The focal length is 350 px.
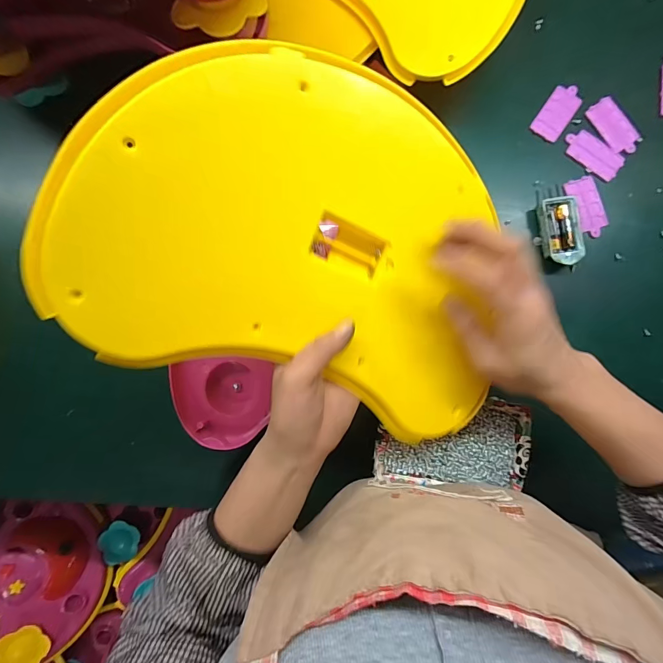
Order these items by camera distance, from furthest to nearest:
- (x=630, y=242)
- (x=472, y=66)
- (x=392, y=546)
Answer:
(x=630, y=242), (x=472, y=66), (x=392, y=546)

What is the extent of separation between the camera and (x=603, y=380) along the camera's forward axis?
284mm

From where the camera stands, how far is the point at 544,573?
0.604ft

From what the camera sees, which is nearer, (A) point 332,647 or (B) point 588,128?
(A) point 332,647

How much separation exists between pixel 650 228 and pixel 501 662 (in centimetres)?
46.7

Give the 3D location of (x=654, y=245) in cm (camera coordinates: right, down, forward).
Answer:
(37.2, -9.9, 40.9)

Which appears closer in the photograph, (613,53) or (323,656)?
(323,656)

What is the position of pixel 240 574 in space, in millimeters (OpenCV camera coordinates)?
(-72, 194, 283)

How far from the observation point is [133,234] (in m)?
0.217

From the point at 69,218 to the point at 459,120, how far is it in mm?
430

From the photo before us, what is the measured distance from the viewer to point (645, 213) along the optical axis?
0.411m

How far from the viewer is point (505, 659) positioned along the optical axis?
0.169 metres

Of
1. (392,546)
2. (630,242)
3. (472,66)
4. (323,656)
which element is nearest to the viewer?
(323,656)

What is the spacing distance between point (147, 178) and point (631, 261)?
19.36 inches

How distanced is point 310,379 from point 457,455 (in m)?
0.202

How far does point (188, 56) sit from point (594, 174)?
0.440 m

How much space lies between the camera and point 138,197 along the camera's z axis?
21.2 centimetres

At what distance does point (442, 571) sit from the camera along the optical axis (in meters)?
0.186

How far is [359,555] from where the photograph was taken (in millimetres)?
207

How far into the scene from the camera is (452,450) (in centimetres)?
36.3

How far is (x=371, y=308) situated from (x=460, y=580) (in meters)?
0.177

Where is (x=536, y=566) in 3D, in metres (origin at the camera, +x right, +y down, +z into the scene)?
(0.108, 0.124, 0.187)

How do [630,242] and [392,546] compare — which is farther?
[630,242]
